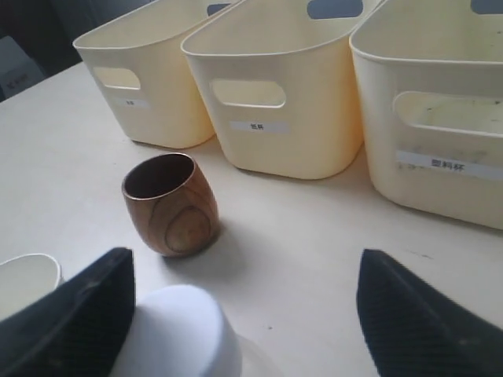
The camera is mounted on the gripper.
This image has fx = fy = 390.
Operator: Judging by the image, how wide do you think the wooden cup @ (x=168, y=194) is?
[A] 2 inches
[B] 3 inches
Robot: [B]
